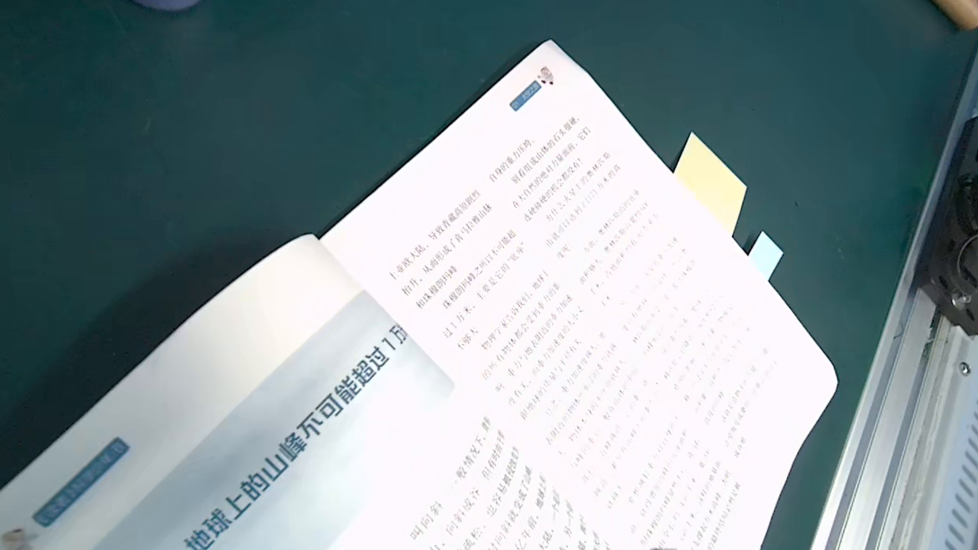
direction to move the sticky note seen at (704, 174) to reach the book, left or right: left
The way the book must go, vertically in the frame, to land at the sticky note is up.
